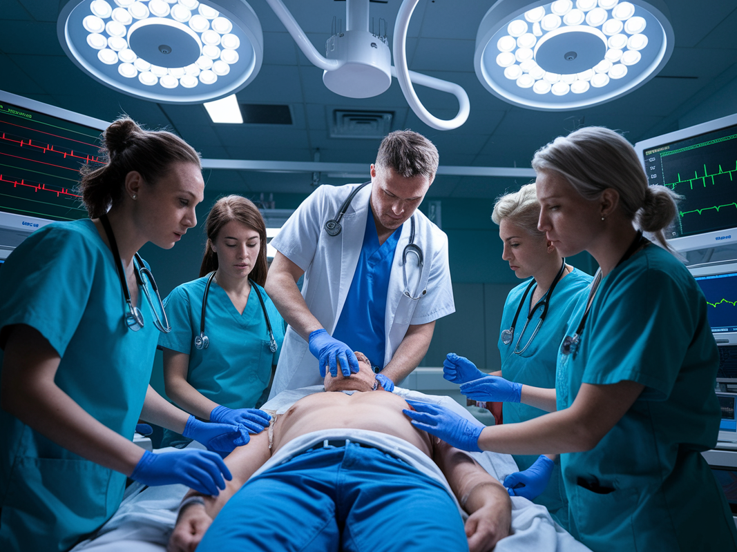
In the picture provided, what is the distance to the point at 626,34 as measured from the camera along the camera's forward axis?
137cm

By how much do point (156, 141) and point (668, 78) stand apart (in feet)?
11.5

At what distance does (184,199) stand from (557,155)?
883 mm

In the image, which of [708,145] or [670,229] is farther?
[708,145]

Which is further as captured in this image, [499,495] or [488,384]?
[488,384]

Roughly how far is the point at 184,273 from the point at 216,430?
4424 mm

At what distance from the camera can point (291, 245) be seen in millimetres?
1889

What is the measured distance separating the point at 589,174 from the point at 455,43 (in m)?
2.32

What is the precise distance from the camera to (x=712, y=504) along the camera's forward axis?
94 cm

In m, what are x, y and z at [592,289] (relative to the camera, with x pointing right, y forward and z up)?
(0.55, 1.19, -0.03)

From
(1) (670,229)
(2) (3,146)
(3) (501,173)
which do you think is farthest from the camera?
(3) (501,173)

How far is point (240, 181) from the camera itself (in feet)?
16.9

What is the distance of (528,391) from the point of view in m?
1.45

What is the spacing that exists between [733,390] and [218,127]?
12.7 ft

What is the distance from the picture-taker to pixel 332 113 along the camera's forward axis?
3.88 m

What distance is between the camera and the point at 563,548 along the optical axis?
96cm

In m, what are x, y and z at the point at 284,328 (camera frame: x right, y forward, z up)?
(-0.39, 2.30, -0.24)

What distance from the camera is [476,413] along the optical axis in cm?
307

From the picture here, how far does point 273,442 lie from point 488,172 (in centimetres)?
205

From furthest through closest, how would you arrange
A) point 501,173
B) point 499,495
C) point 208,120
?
1. point 208,120
2. point 501,173
3. point 499,495

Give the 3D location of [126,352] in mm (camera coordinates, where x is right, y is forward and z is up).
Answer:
(-517, 1049, -163)

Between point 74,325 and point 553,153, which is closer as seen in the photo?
point 74,325

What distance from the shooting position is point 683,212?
2110mm
